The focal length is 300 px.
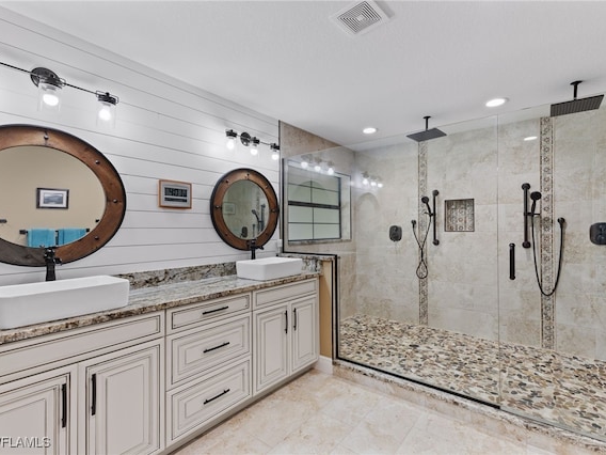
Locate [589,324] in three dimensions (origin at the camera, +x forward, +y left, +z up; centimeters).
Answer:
(257, -254, -86)

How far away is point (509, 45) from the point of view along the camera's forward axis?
72.2 inches

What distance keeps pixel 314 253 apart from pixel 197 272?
1200 millimetres

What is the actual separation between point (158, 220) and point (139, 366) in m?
1.01

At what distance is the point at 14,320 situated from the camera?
132 cm

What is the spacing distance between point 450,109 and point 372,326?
8.22ft

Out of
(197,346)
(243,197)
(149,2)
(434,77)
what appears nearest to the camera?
(149,2)

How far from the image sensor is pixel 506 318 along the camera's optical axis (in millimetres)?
3056

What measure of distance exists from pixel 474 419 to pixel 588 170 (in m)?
2.19

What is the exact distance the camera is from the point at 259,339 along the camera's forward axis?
7.48 feet

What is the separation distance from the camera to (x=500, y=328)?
308 cm

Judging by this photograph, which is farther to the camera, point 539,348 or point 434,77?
point 539,348

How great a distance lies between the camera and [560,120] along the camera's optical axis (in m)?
2.54

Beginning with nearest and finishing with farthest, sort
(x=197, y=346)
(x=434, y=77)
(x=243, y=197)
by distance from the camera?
(x=197, y=346), (x=434, y=77), (x=243, y=197)

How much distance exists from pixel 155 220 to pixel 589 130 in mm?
3465

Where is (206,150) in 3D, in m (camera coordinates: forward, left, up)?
(2.57, 0.80, 0.64)

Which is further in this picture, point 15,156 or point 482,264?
point 482,264

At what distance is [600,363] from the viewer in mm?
2501

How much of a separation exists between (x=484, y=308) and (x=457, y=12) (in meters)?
2.79

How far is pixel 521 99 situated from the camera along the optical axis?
2.60 m

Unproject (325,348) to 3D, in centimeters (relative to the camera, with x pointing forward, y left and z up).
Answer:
(280, -22, -112)

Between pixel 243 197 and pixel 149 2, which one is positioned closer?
pixel 149 2

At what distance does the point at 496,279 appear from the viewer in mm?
3056
